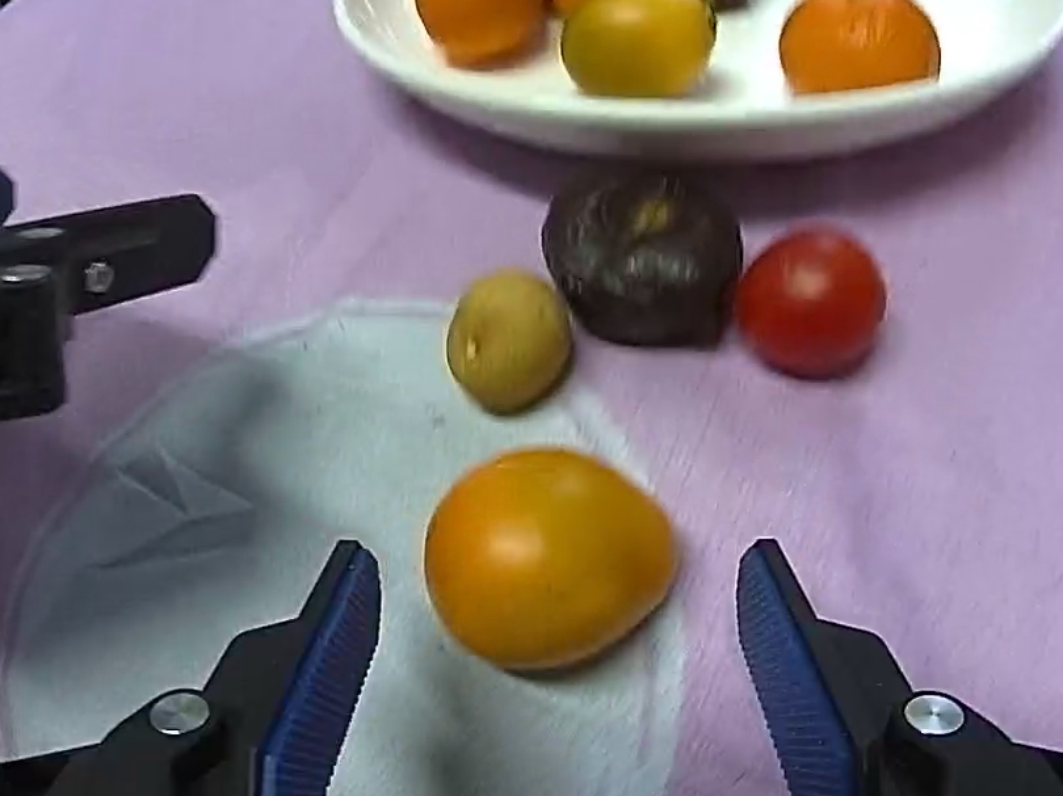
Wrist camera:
If the camera pans left, will the orange fruit seen at (858,30) drift toward the middle of the frame? -> no
In a mirrored copy of this image, which would be further left, the dark wrinkled fruit seen at (639,249) or the orange fruit seen at (858,30)? -> the orange fruit
If the gripper were lined up over the red tomato seen at (807,303) but meant to reach the dark wrinkled fruit seen at (639,249), which way should it shift in the image, left or right? -> left
